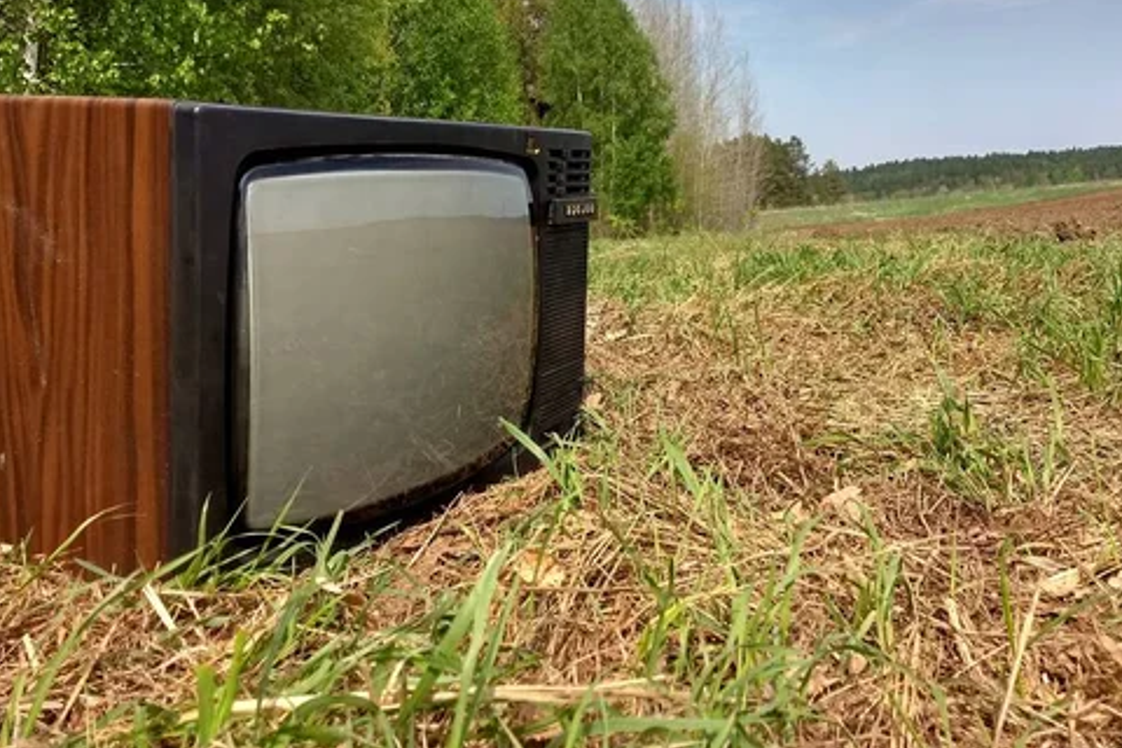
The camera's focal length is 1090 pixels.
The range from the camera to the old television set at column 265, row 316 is 1.21 metres.
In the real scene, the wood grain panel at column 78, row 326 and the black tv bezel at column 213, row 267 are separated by 0.17 metres, point to point.
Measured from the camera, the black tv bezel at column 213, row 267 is 1.17 metres away.
